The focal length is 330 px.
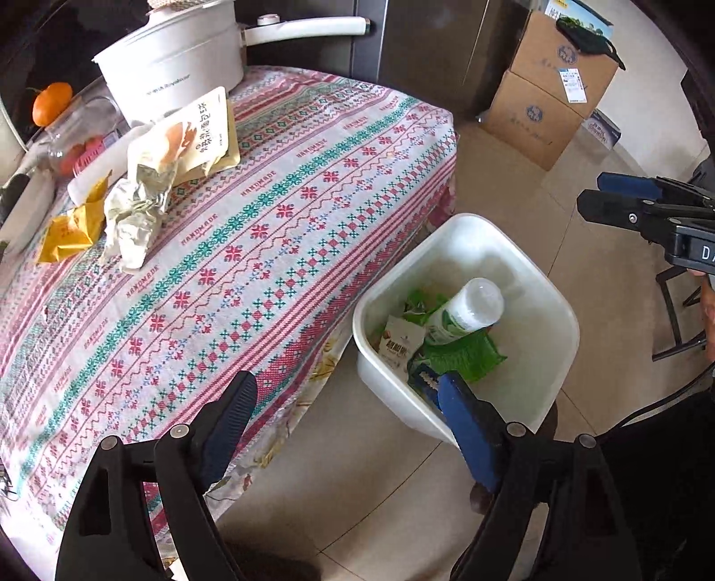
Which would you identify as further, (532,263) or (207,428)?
(532,263)

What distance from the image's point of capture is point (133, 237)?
0.190 metres

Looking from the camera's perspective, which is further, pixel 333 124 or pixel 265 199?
pixel 333 124

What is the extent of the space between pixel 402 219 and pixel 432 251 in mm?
83

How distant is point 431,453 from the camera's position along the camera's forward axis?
44.6cm

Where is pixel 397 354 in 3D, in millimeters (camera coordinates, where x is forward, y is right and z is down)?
(361, 62, 70)

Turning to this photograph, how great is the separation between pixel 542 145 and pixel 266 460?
4.082ft

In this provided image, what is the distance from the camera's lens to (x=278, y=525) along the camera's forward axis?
0.373 meters

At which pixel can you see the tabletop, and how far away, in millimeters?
(277, 214), 227 millimeters

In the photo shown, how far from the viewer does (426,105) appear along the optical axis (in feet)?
0.935

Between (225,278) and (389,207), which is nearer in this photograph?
(225,278)

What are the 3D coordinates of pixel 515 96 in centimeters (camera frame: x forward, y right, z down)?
(66.0, 60.4, -75.0)

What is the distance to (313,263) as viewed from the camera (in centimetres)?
20.6

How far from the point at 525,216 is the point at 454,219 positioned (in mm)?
596

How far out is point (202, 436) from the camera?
6.1 cm

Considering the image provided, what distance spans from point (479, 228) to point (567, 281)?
1.844ft

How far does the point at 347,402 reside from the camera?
1.545 ft

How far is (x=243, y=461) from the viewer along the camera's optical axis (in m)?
0.194
